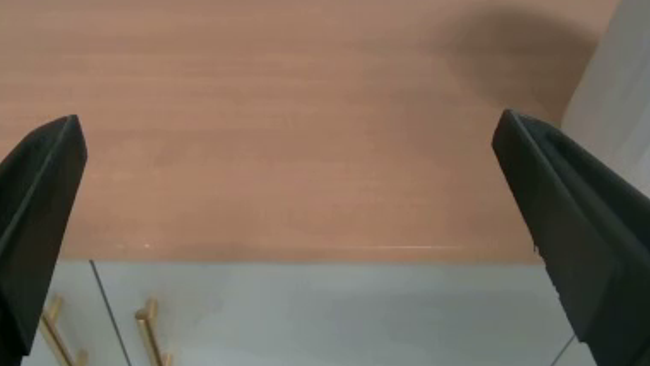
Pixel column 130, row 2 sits 0.576 metres from the camera.
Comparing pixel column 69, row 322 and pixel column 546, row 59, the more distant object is pixel column 546, row 59.
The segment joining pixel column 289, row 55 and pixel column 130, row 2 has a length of 0.200 metres.
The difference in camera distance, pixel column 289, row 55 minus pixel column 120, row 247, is 0.172 metres.
